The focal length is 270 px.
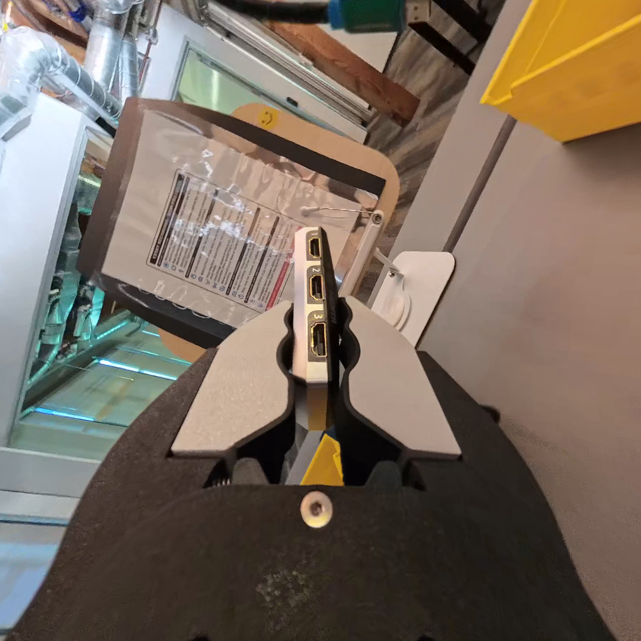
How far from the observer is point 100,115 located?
2380mm

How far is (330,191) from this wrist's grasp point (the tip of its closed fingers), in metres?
0.237

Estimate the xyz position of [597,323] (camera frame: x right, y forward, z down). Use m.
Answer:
(0.216, 0.210, 0.002)

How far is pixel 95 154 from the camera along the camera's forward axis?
2.754 m

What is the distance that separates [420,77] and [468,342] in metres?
3.586

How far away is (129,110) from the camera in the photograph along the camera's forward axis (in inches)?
13.03

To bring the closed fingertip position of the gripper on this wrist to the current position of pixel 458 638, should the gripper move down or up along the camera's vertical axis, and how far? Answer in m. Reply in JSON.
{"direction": "down", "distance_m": 0.052}

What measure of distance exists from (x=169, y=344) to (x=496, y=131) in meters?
0.558

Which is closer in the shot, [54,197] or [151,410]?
[151,410]

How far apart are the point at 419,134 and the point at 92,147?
2815mm

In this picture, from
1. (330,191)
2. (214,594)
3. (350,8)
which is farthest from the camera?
(330,191)

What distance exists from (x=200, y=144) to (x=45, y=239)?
2761mm

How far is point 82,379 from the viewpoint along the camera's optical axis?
4191 millimetres

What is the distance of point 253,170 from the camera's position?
13.04 inches

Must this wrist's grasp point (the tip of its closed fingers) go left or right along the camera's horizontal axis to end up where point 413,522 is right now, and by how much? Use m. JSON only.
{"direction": "right", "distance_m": 0.018}

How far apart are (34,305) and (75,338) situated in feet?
5.446

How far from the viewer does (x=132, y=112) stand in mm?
329

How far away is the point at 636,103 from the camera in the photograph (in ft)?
0.696

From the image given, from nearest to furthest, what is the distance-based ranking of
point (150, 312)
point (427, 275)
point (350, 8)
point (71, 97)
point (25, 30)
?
point (350, 8) < point (150, 312) < point (427, 275) < point (25, 30) < point (71, 97)

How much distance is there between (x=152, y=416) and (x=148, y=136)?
1.289ft

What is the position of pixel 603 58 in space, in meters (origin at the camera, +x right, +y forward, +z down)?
(0.197, 0.187, -0.182)

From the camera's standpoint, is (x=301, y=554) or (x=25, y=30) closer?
(x=301, y=554)

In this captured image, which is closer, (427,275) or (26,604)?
(427,275)

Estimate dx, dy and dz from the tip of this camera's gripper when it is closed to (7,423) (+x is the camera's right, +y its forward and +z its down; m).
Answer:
(-2.790, 2.254, 0.927)

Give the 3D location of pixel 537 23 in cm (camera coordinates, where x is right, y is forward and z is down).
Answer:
(20.3, 25.2, -27.8)

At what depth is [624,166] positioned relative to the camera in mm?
229

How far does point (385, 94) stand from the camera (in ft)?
7.981
